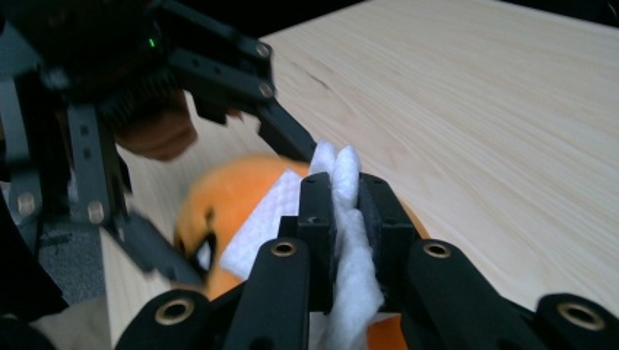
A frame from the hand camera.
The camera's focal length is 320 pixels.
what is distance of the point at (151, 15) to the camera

142 millimetres

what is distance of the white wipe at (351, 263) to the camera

81 millimetres

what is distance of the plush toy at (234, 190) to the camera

134 millimetres

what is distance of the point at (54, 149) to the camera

126 millimetres

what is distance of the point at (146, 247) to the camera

116 millimetres

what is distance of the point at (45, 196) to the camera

115 millimetres

